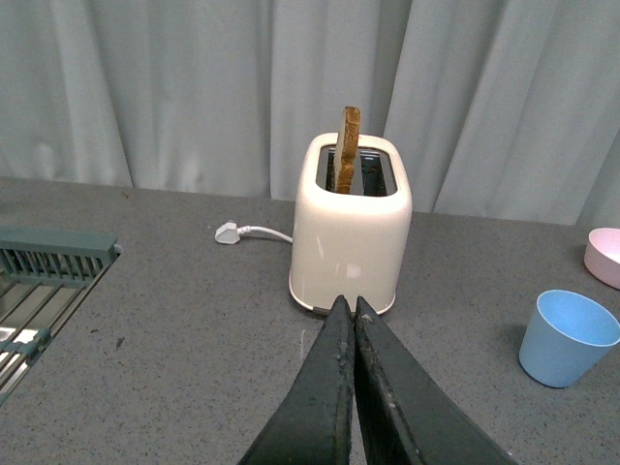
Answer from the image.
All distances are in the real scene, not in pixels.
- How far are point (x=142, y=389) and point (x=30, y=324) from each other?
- 23.2 cm
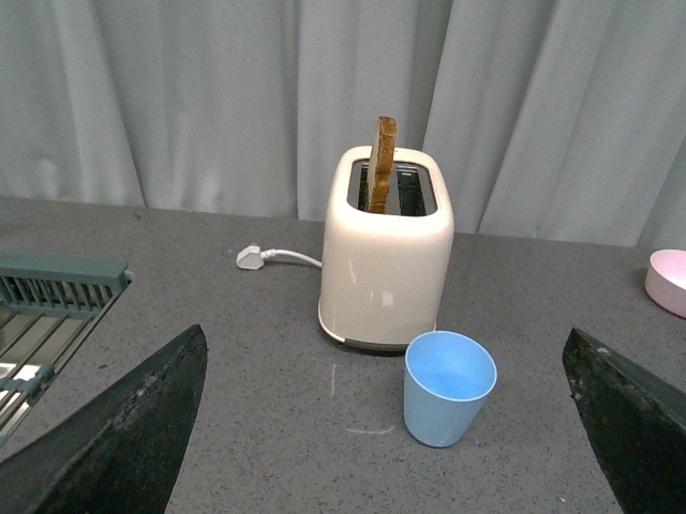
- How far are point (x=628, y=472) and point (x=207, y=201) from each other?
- 73.8 cm
